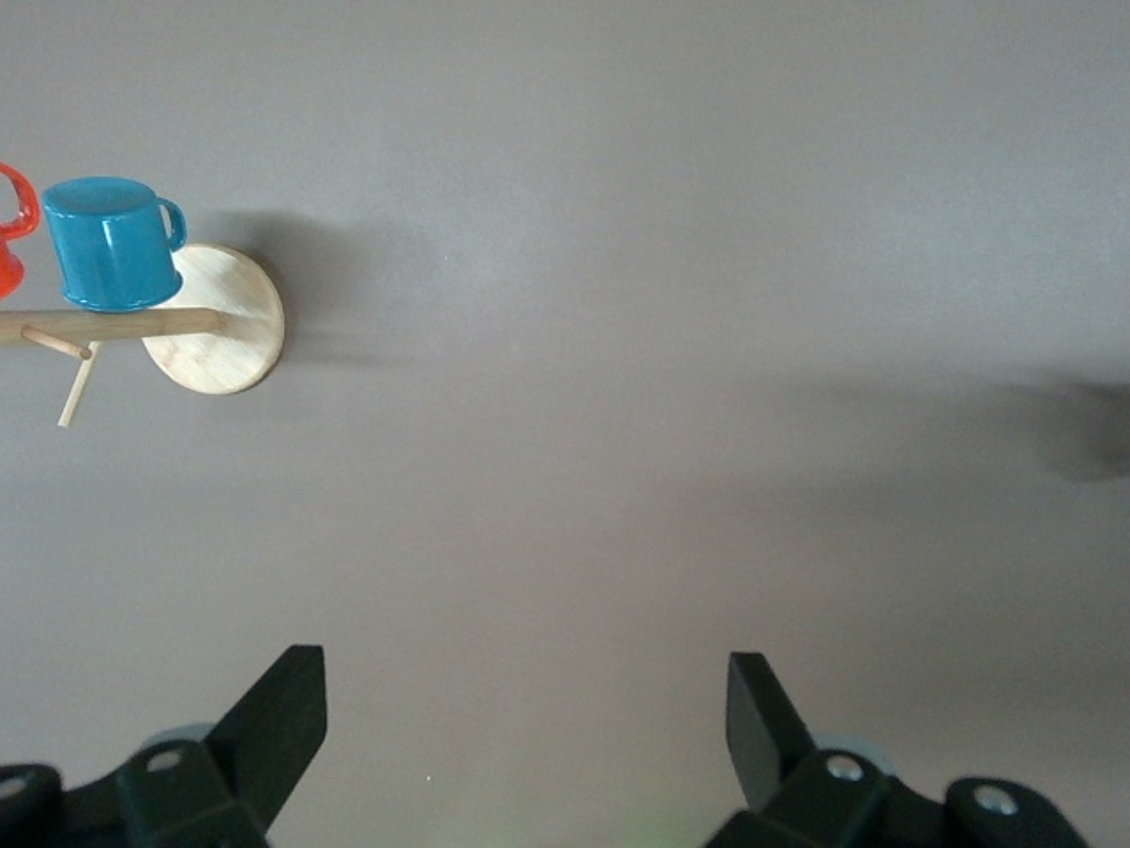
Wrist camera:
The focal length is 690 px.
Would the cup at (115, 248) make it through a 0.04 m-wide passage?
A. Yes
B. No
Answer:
B
